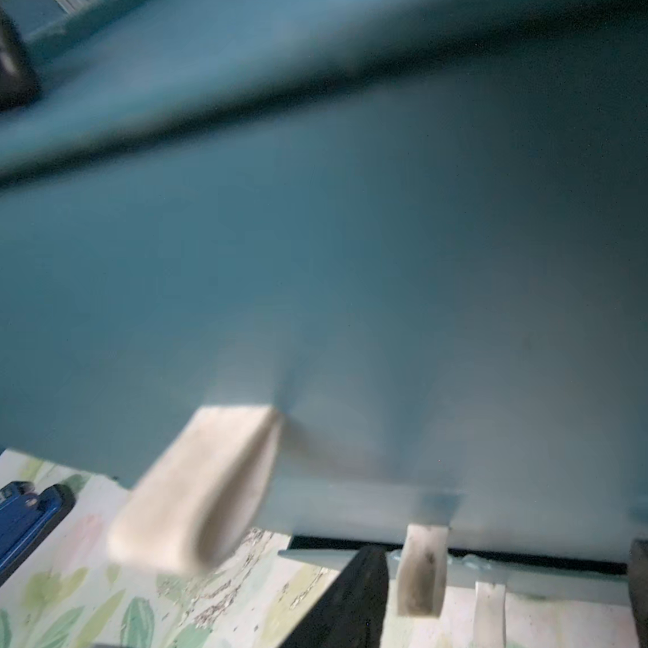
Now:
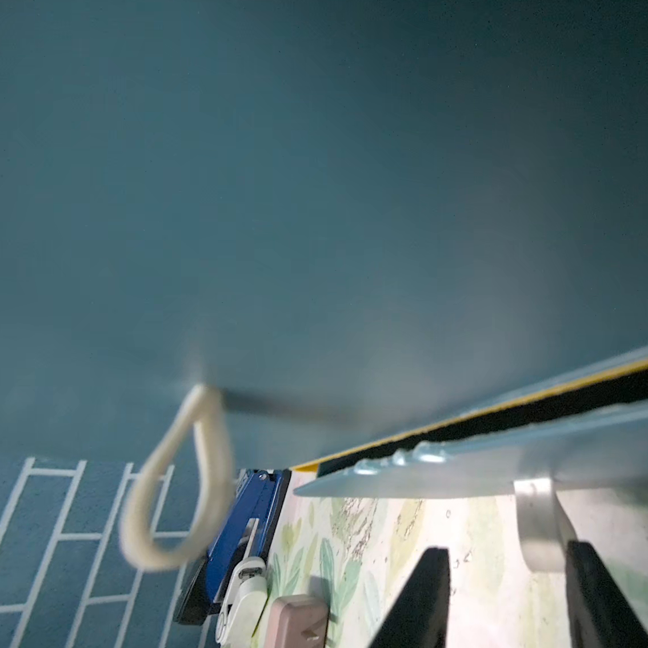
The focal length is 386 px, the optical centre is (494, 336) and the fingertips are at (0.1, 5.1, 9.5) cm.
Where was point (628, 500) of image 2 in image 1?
[522, 598]
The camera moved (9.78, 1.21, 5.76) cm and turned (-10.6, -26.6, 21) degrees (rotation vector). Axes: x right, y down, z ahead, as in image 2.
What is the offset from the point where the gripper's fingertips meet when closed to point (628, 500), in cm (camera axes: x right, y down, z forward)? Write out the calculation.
Match in image 1: (522, 598)
Lens distortion: small
Corrected for the turn = (522, 598) rotated by (10.6, 26.6, -21) degrees = (802, 483)
Shift in x = 802 - 628 = 174 px
Pixels from centre = 802 - 494 = 308 px
Depth = (focal length * move right - pixels from centre * move ahead) / shift = (386 * 9.78 - 308 * 5.76) / 174 = (3775.08 - 1774.08) / 174 = 2001 / 174 = 11.5 cm
Right of the camera: about 4.0 cm
Down from the camera: about 4.6 cm
Offset = (right, down, depth) - fingertips = (4.0, 4.6, 11.5) - (0.1, 5.1, 9.5) = (3.9, -0.5, 2.0) cm
Is that point where the fingertips would close? no
